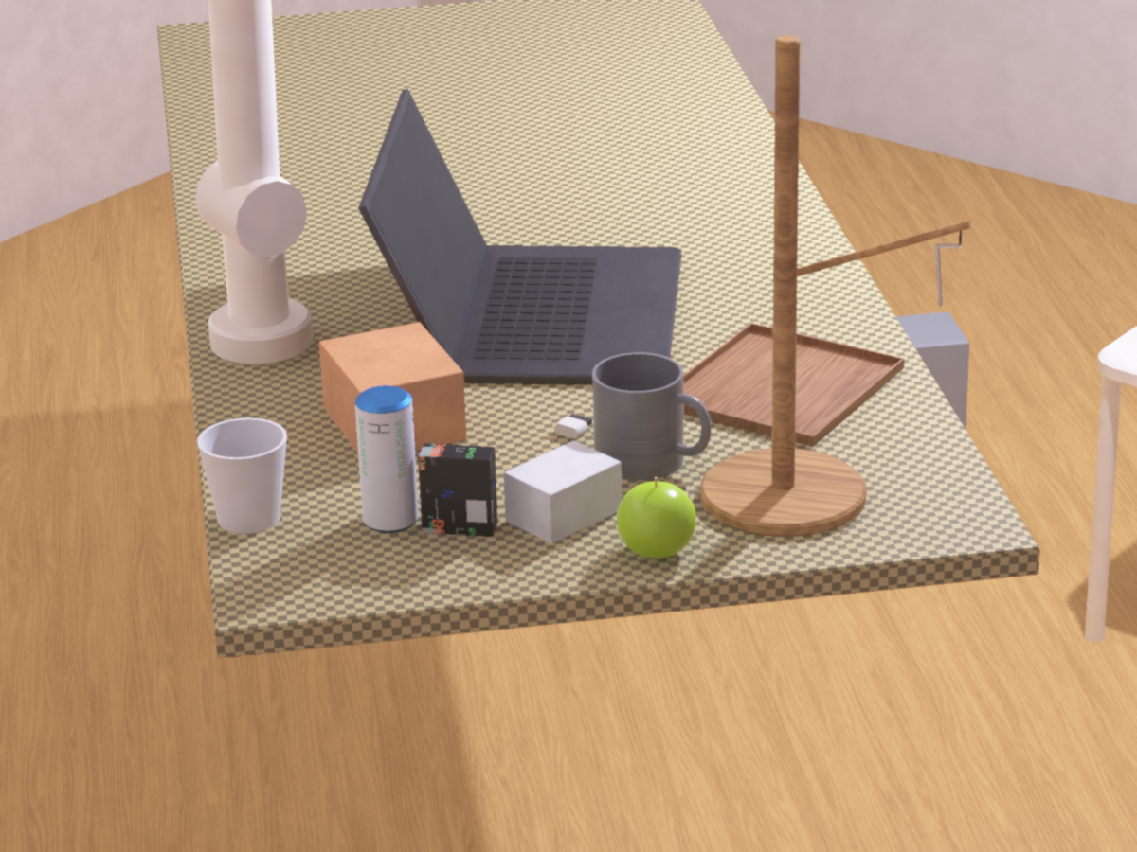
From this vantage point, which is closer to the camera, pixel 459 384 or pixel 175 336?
pixel 459 384

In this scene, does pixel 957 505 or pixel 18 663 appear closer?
pixel 957 505

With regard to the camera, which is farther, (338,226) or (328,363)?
(338,226)

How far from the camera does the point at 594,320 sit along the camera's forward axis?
3.133 metres

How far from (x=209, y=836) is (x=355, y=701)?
0.371 meters

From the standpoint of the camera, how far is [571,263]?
3.267 meters

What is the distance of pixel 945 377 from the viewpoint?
4.493m

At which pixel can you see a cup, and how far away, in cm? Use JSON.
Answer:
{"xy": [244, 472], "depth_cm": 271.2}

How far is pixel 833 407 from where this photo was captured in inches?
116.24

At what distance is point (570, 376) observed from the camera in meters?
3.015

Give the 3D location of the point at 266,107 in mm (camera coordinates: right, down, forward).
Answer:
(-311, -328, 2982)

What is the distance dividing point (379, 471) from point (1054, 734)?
1.634 m

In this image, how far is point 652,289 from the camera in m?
3.202

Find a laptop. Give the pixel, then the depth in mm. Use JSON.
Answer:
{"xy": [508, 287], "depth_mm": 3216}

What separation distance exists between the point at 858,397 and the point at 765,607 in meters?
1.457

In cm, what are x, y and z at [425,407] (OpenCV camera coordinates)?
(-14.2, -1.8, 287.9)

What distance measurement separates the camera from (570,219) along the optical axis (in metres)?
3.414

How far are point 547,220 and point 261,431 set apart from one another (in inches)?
28.97

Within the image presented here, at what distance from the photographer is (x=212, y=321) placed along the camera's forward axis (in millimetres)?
3100
